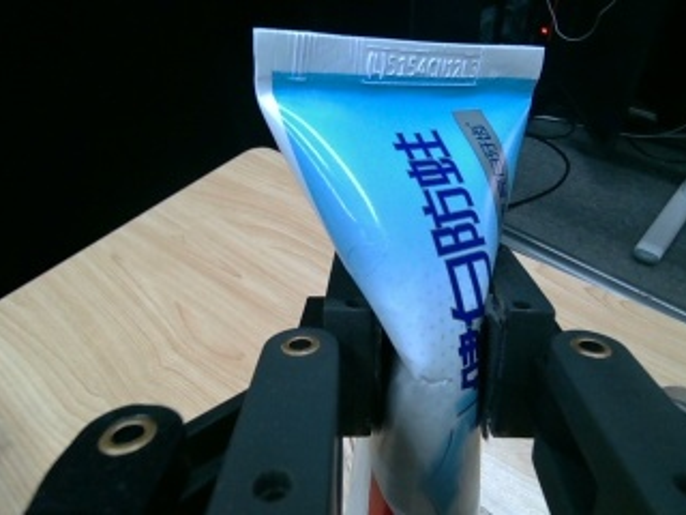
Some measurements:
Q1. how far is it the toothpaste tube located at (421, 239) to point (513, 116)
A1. 1.4 in

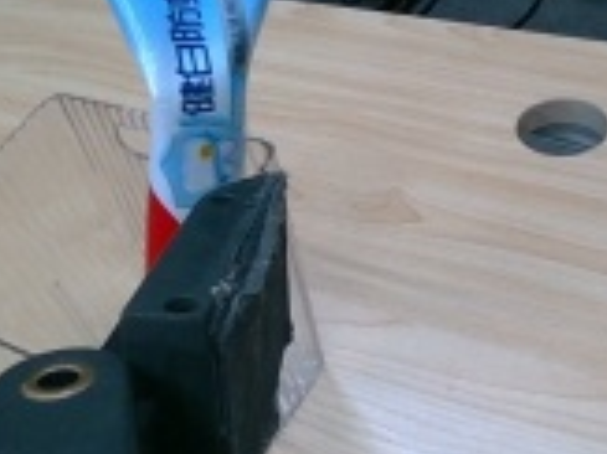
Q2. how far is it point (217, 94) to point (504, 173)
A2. 8.3 in

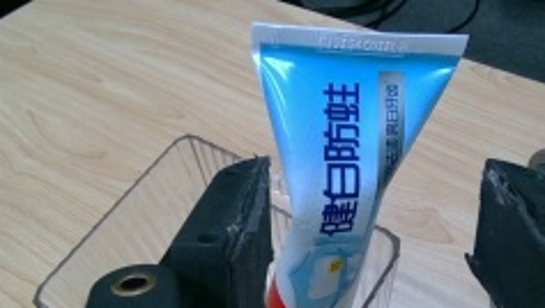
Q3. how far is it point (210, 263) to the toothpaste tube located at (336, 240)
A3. 2.8 in

